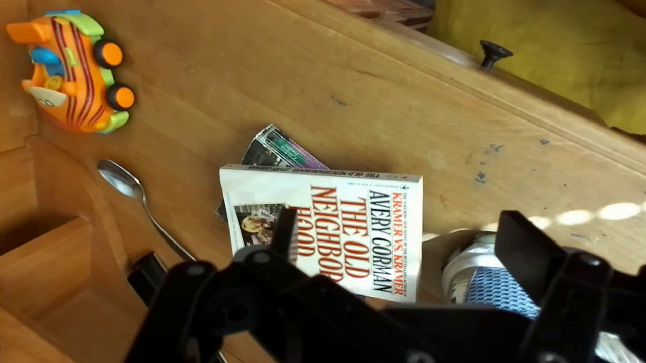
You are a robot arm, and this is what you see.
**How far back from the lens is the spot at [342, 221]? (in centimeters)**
30.0 cm.

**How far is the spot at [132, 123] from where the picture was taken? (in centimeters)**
42.0 cm.

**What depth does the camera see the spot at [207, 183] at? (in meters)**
0.411 m.

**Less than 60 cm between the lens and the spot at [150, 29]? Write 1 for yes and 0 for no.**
1

